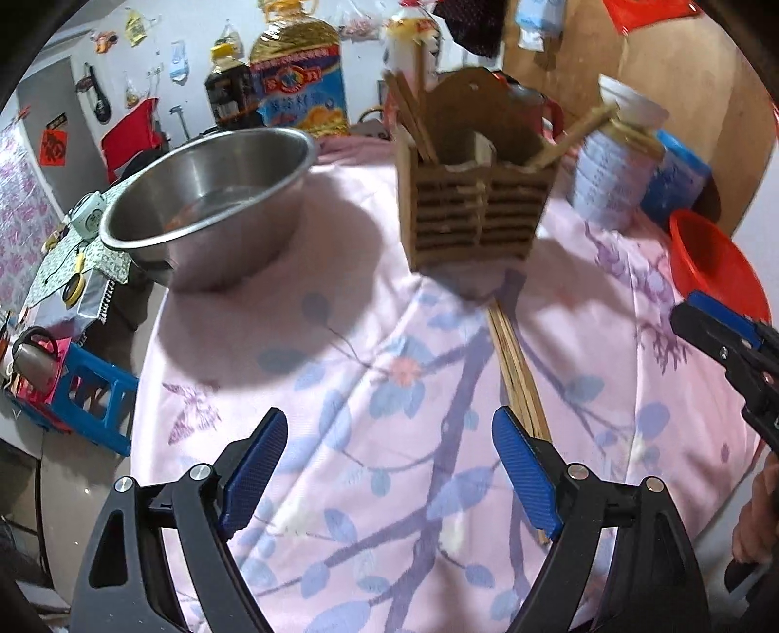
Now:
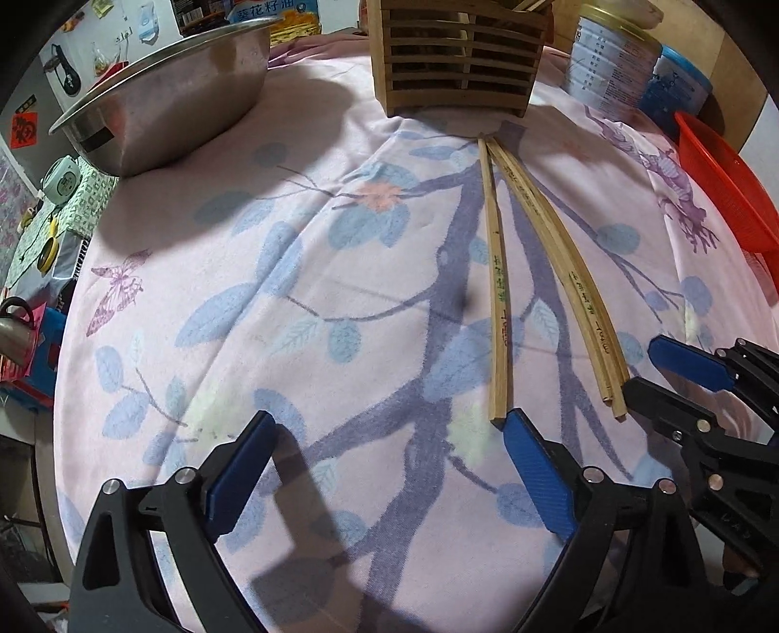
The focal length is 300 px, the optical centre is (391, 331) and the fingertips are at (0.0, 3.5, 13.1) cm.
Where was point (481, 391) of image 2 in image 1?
[461, 514]
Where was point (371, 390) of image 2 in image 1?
[396, 512]
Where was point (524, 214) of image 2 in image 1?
[508, 385]
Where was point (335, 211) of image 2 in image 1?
[372, 385]
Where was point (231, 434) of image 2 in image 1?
[308, 533]
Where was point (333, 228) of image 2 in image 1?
[371, 400]
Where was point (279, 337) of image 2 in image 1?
[338, 477]
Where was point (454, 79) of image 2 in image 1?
[468, 238]
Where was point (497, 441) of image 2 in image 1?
[467, 542]
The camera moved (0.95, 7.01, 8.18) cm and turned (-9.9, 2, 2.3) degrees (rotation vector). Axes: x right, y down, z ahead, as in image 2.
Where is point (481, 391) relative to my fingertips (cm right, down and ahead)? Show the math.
Same point in image 1: (461, 514)
Lens distortion: too large to triangulate
Estimated depth ≈ 12.1 cm
Right of the camera ≈ 3.8 cm
Down from the camera ≈ 2.5 cm
Offset = (right, down, depth) - fingertips = (3.8, 2.5, 12.1) - (0.0, 3.5, 13.1) = (3.8, -1.0, -1.0) cm
Would closing now pinch that exact spot? maybe
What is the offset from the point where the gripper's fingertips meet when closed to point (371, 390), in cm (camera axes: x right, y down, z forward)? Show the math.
Same point in image 1: (396, 512)
Lens distortion: too large to triangulate
Estimated depth ≈ 12.1 cm
Right of the camera = (x - centre x) · depth / focal length = (371 - 391) · 12.1 / 300 = -0.8 cm
Down from the camera = (y - centre y) · depth / focal length = (390 - 331) · 12.1 / 300 = 2.4 cm
Offset = (right, down, depth) - fingertips = (-0.8, 2.4, 12.1) - (0.0, 3.5, 13.1) = (-0.8, -1.1, -1.0) cm
Would closing now pinch that exact spot? maybe
